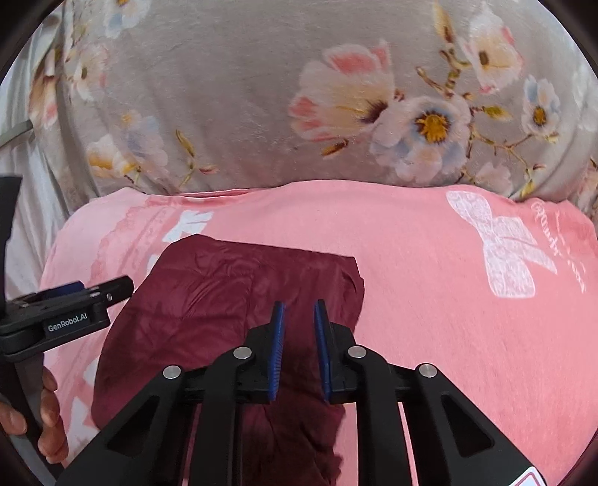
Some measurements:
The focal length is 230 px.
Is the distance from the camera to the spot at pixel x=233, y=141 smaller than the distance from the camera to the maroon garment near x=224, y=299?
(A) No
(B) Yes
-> A
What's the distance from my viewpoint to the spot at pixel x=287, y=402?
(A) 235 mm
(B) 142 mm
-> B
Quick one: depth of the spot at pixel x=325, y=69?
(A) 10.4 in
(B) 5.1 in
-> A
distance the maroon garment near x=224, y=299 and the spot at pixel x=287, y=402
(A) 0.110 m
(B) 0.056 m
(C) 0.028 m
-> A
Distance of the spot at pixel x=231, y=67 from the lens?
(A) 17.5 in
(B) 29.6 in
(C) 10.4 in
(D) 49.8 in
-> C
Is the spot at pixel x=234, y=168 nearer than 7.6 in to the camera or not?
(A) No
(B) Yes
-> A
